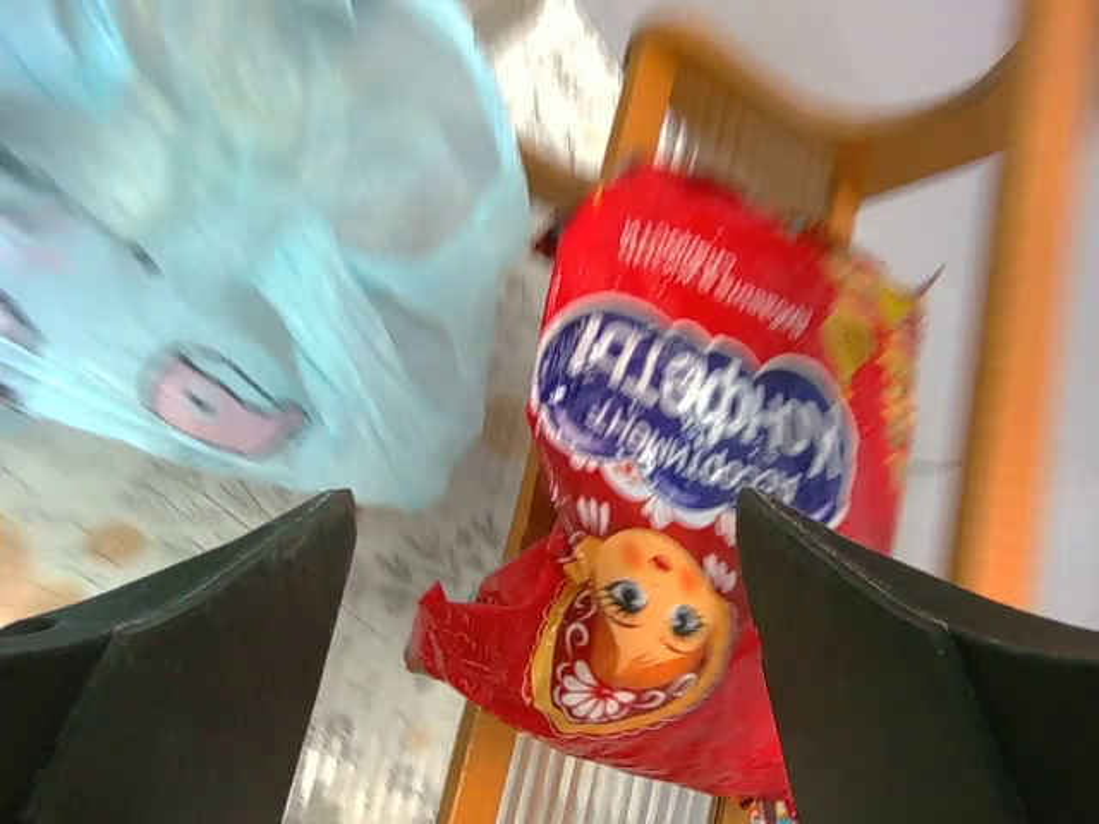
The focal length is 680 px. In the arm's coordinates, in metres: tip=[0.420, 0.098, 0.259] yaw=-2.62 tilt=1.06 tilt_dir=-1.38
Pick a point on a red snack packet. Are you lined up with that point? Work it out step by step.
Red snack packet: pixel (723, 352)
Where the gripper would land, going straight down: (387, 498)
Gap right in the image ≈ 0.076 m
Gap up in the image ≈ 0.046 m
Image right, in the arm's axes = (cos(yaw), sin(yaw)) = (cos(-2.62), sin(-2.62)) = (-0.867, -0.498)
Image up, in the arm's axes = (-sin(yaw), cos(yaw)) = (0.498, -0.867)
Move = gap right · image right + gap up · image up = 0.076 · (-0.867, -0.498) + 0.046 · (0.498, -0.867) = (-0.043, -0.078) m
Goal = tip + move = (0.420, 0.098) + (-0.043, -0.078) = (0.377, 0.020) m
Distance to move = √((-0.043)² + (-0.078)²) = 0.089 m
Lined up (within 0.02 m)? 0.089 ≥ 0.02, so no
